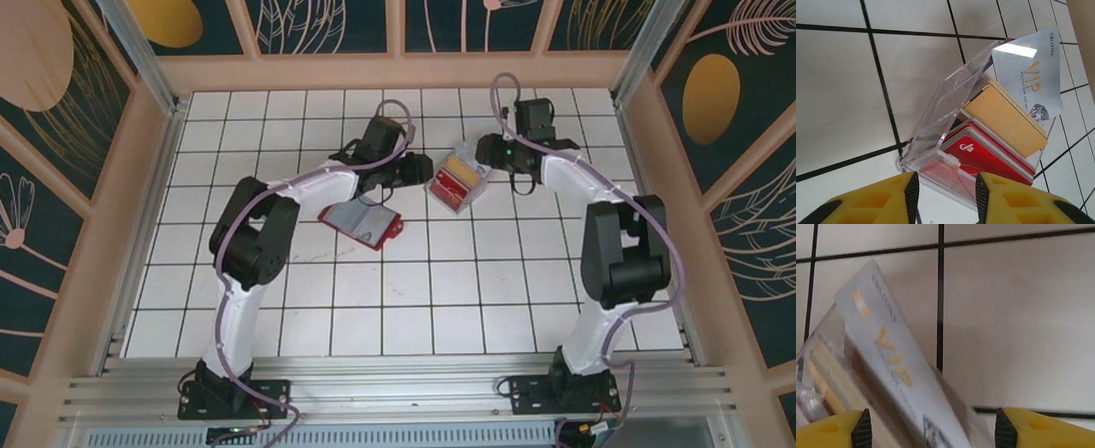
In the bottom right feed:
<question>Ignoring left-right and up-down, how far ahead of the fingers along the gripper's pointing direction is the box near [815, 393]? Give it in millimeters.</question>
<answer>Something like 58mm.</answer>
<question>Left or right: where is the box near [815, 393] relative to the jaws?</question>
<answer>That's left.</answer>
